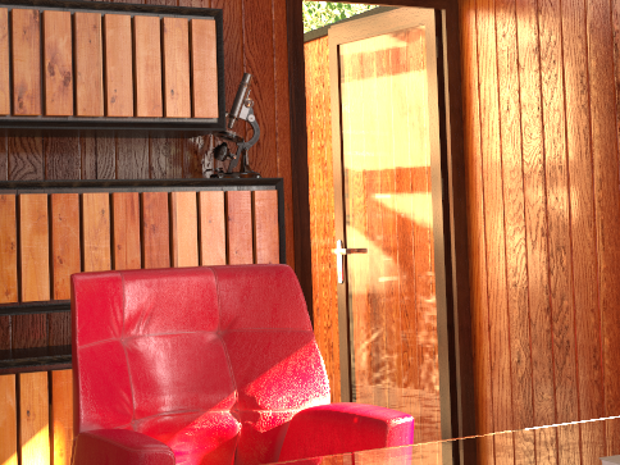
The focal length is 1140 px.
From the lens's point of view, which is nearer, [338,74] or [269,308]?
[269,308]

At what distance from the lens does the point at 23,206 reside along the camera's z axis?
128 inches

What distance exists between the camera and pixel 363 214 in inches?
189

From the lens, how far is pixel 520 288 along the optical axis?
4.12 meters

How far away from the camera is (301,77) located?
4048 millimetres

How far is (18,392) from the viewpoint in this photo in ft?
10.7

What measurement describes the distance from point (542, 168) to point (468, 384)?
91 cm

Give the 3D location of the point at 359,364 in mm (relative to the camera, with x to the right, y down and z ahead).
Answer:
(206, 555, 4843)

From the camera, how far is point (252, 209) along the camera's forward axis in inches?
143

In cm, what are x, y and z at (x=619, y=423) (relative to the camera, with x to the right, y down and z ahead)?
(61, 37, 228)

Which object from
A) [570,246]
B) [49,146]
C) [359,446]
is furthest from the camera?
[570,246]

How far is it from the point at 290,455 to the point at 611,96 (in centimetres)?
175

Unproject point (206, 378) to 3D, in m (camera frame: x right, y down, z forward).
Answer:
(-0.24, 0.34, 2.68)

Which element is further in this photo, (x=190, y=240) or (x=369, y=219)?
(x=369, y=219)

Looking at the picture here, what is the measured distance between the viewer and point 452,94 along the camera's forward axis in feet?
14.3

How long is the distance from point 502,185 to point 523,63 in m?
0.45

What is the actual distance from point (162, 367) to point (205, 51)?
1243mm

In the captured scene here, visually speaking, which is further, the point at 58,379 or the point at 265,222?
the point at 265,222

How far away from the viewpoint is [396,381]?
467cm

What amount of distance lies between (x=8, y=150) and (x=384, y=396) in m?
1.96

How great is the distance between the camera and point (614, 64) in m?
3.66

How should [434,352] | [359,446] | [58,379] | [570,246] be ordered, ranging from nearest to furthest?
[359,446] < [58,379] < [570,246] < [434,352]

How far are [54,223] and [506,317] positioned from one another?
5.73 ft
